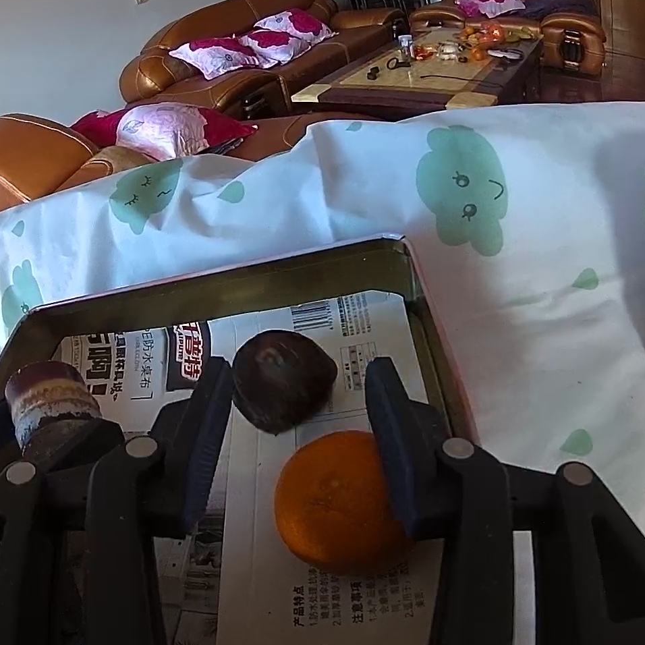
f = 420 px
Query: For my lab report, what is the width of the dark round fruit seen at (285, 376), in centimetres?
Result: 4.0 cm
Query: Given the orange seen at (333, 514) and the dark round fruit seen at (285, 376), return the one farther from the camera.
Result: the dark round fruit
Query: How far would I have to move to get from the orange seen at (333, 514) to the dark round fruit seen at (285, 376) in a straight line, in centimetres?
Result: 6.0 cm
